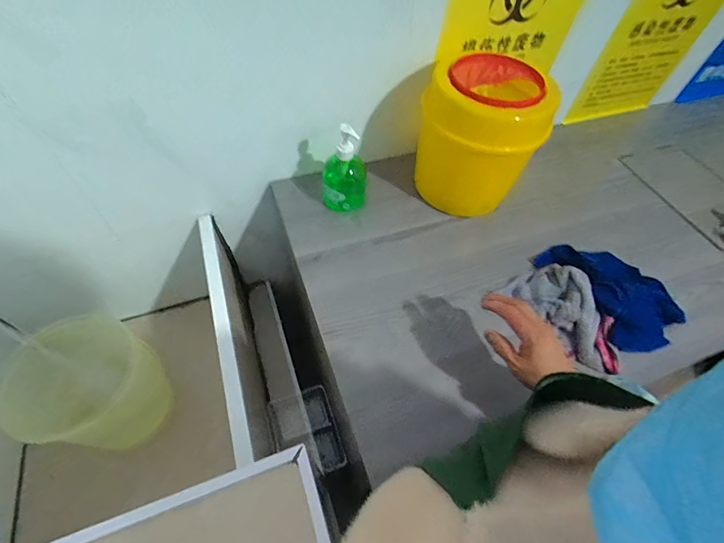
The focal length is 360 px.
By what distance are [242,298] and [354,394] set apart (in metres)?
0.545

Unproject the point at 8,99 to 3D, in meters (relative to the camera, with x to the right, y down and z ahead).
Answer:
(-0.488, -0.238, 0.501)

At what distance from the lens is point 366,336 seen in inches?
23.50

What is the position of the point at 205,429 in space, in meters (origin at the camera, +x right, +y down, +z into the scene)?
(-0.412, 0.415, 0.957)

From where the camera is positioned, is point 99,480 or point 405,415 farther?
point 99,480

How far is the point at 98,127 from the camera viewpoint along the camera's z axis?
57.1 centimetres

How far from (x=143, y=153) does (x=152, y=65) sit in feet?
0.496

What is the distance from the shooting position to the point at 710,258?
704mm

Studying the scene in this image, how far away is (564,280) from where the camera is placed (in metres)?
0.616

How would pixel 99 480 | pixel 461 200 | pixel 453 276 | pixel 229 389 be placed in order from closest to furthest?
1. pixel 229 389
2. pixel 453 276
3. pixel 461 200
4. pixel 99 480

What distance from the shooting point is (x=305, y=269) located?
646 mm

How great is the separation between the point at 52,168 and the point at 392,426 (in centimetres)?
68.8

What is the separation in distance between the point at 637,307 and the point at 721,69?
869 millimetres

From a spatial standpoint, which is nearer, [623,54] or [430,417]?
[430,417]

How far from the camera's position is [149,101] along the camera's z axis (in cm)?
56.7

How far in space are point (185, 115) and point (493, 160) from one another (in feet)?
1.718

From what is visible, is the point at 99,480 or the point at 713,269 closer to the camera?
the point at 713,269

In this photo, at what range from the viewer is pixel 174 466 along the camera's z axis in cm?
88.5

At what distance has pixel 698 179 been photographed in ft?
2.524

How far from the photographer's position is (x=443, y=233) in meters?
0.721

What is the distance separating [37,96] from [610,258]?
95.4 centimetres

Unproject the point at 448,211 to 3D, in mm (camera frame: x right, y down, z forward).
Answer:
(184, -127, 774)

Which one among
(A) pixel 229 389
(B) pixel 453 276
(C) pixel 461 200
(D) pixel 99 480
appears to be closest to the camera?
(A) pixel 229 389
